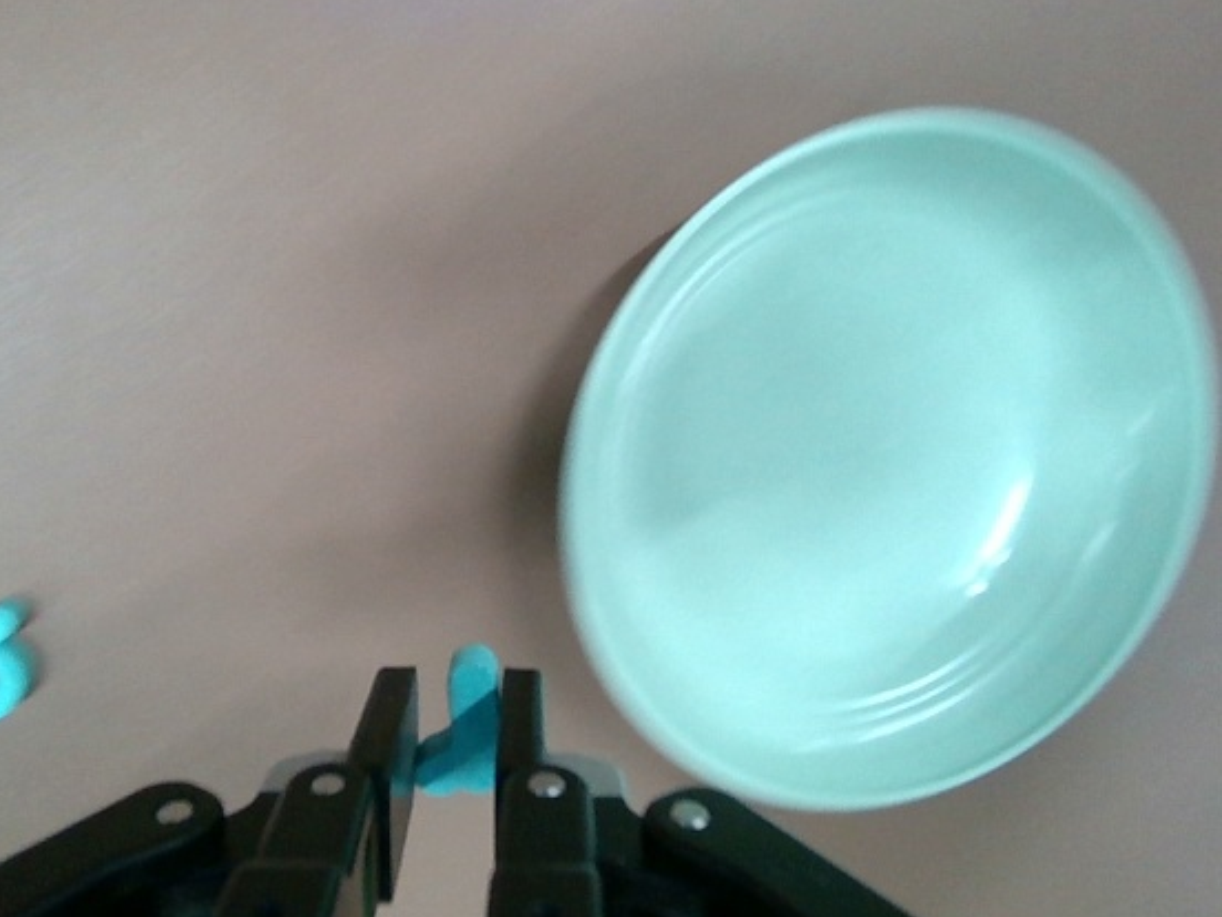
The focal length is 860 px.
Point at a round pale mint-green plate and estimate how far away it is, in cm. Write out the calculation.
Position in the image: (891, 461)
Edge pixels: (888, 114), (888, 802)
Apparent size = 802 - 114 = 688 px
Real size ≈ 20.0 cm
Distance = focal length · real size / apparent size = 860 · 20.0 / 688 = 25.0 cm
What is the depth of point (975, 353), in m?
0.257
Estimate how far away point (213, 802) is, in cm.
11.3
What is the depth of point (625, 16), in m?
0.227
